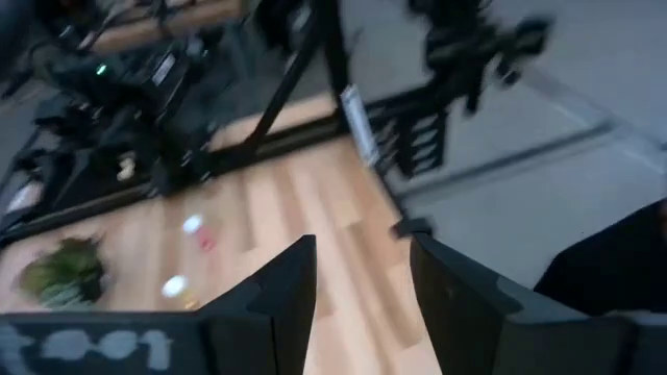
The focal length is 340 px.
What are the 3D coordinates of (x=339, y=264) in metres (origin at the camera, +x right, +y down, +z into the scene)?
(0.005, 0.110, 0.507)

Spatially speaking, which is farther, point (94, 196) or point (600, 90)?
point (600, 90)

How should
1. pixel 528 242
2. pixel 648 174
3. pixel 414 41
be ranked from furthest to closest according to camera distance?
1. pixel 414 41
2. pixel 648 174
3. pixel 528 242

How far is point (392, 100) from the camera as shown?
2.453 feet

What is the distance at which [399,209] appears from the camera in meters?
0.562

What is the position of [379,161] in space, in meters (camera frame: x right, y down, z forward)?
(0.085, -0.056, 0.654)

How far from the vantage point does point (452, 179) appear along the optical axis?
5.699 feet

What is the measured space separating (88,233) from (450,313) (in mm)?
768

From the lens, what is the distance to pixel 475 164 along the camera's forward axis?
5.869 ft

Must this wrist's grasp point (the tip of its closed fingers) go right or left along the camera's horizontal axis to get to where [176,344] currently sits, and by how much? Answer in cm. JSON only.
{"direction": "left", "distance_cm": 2.7}

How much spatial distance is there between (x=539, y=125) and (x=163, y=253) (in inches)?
80.15

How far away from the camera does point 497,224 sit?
150.9cm

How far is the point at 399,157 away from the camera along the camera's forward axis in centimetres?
76.5

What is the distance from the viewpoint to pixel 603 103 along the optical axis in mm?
1957

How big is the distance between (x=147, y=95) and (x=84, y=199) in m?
0.294

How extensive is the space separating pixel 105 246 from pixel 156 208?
0.108 meters

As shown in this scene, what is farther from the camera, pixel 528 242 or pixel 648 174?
pixel 648 174

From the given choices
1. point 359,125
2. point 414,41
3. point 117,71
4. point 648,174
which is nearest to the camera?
point 117,71

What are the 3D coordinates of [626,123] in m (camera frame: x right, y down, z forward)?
(1.583, -0.368, 1.816)

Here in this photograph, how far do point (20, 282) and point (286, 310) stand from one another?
0.635 metres

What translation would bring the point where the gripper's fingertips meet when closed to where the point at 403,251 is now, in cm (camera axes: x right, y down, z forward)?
(9.1, 7.1, 39.5)

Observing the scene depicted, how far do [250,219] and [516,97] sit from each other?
6.895 feet

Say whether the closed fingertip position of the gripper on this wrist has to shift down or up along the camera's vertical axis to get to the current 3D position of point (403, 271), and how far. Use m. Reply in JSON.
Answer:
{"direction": "down", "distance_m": 0.095}

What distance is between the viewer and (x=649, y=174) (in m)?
1.561

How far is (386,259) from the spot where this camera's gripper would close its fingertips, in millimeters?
404

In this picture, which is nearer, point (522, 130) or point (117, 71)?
point (117, 71)

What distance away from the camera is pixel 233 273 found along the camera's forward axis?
20.75 inches
